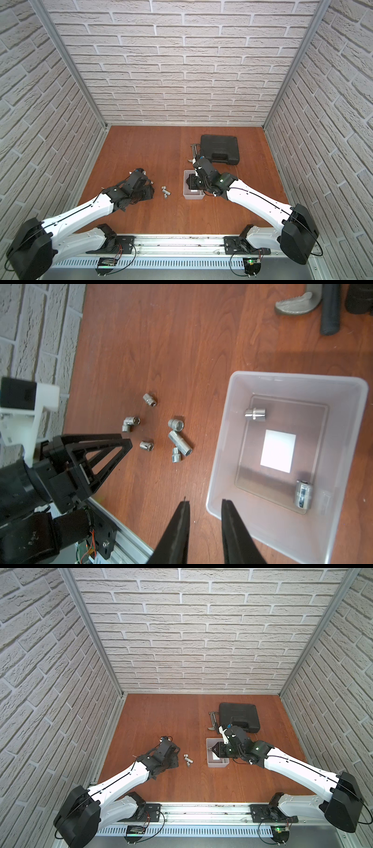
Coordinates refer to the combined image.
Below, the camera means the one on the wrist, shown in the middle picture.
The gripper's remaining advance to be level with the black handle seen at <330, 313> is 0.15 m.
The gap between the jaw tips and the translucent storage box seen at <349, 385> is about 0.14 m.
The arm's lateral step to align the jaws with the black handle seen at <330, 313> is 0.14 m to the right.
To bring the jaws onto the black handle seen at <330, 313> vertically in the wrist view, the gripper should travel 0.11 m up.
